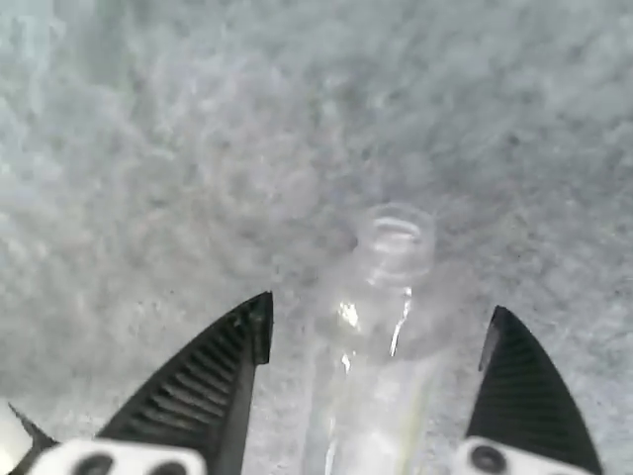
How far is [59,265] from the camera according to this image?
0.556ft

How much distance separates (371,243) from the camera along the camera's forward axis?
0.140m

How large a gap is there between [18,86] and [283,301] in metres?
0.107

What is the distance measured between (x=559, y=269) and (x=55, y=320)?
0.189 metres

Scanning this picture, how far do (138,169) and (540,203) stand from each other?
0.121 metres

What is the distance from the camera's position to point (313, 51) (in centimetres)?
11.6

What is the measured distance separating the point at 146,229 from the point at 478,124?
0.111 metres

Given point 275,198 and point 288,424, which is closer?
point 275,198

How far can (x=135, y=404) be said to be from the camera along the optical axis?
0.088 m

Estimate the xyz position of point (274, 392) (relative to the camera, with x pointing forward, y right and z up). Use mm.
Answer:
(182, -21, -63)

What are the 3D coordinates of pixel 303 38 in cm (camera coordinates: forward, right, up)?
(11.5, -0.6, 5.1)

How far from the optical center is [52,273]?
0.172 m

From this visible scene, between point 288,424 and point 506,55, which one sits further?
point 288,424

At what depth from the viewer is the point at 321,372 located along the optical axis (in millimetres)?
172

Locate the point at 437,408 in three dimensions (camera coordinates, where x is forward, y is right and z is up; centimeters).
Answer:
(16.9, 4.3, -6.4)

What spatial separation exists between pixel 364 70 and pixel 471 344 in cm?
9.6

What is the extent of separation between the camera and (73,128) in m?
0.140

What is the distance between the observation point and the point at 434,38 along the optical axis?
4.31 inches

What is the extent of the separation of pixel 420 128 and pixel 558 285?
0.212 feet

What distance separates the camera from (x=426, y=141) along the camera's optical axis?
0.122 metres
